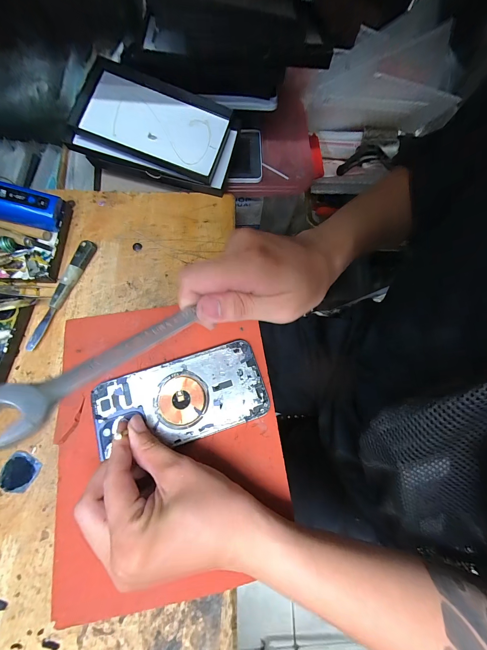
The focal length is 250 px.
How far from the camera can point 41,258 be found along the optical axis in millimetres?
286

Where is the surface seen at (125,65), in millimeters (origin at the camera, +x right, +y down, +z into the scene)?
(-140, -307, 300)

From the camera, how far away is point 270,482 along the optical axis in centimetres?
23.5

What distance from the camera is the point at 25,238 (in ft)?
0.941

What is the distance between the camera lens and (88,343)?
0.857ft

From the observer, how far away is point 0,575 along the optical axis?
0.677ft

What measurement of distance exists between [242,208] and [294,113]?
15.7cm

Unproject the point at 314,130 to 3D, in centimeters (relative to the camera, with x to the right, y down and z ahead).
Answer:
(12.9, -35.4, 46.2)

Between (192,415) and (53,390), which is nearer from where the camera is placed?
(53,390)

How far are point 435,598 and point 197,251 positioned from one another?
1.208 feet

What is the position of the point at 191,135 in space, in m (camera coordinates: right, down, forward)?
(-0.064, -0.235, 0.314)

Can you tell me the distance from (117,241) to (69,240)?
0.055 metres

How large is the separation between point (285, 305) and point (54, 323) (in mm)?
250

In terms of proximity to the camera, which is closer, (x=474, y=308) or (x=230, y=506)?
(x=230, y=506)

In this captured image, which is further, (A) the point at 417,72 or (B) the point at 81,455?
(A) the point at 417,72

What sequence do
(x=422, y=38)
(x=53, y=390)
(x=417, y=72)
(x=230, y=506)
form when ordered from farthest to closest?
(x=417, y=72), (x=422, y=38), (x=230, y=506), (x=53, y=390)

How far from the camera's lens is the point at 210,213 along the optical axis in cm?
32.0

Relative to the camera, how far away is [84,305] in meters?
0.278

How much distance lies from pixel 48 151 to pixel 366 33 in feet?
1.818

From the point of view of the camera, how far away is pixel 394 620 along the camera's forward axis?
17.4 cm

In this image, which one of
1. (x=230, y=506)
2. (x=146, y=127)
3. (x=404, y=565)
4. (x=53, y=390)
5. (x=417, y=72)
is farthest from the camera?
(x=417, y=72)

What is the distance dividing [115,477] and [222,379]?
11.2cm

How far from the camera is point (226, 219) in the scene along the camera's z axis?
319 millimetres
